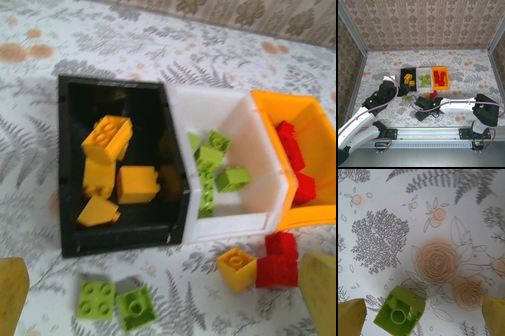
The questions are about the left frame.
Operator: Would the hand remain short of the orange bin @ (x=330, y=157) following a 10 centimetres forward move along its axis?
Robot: Yes.
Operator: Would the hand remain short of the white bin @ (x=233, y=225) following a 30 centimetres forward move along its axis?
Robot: No.
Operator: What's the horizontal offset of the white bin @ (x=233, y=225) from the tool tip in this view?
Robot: Right 8.2 centimetres.
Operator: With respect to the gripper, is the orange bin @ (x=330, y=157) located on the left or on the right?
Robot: Right.
